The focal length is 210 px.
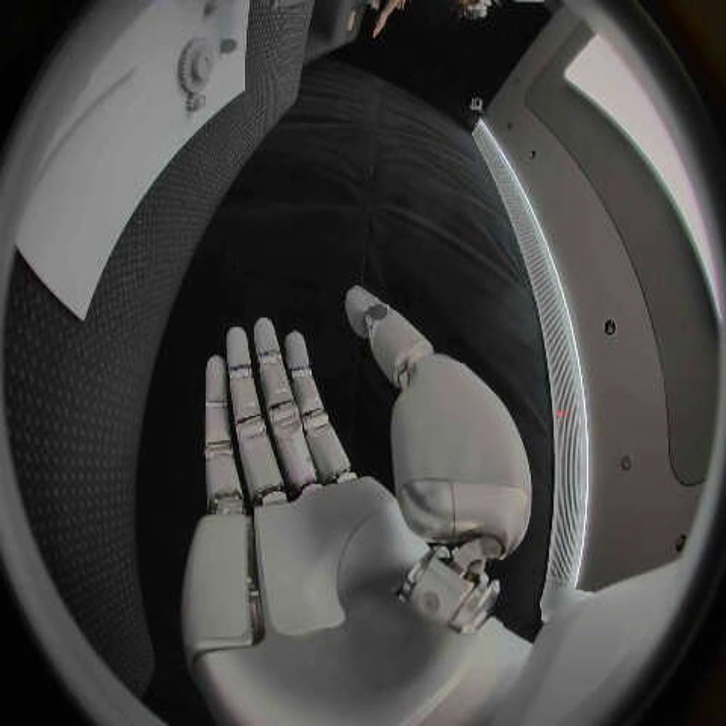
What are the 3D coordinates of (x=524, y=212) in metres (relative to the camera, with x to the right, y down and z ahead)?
(1.316, -0.943, 1.113)

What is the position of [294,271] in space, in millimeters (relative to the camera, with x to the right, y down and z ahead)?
(-202, -233, 617)

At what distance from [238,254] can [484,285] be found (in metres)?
1.11

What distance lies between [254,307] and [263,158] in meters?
0.59

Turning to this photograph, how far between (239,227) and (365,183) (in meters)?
0.56

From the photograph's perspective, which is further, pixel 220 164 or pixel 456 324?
pixel 456 324

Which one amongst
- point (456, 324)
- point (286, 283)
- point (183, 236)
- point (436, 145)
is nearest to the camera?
point (183, 236)

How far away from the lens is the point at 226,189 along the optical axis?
0.28 metres

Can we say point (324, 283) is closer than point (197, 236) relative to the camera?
No

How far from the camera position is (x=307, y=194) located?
0.69 metres

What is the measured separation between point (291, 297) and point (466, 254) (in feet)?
2.91

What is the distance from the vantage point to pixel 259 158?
0.65 metres

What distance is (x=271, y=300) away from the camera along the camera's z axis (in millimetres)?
577

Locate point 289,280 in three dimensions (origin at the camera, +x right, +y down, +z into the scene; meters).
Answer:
(-0.212, -0.206, 0.606)

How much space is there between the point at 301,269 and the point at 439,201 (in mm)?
851

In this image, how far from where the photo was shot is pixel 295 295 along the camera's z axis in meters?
0.60

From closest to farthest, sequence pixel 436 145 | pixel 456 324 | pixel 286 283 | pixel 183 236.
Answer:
pixel 183 236 → pixel 286 283 → pixel 456 324 → pixel 436 145

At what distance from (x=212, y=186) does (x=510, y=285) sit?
1.44 metres

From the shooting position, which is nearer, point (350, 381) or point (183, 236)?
point (183, 236)

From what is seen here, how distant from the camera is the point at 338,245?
0.68 m

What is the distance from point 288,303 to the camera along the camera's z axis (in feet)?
1.95

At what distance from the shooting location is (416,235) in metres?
0.82

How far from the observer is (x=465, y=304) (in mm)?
831
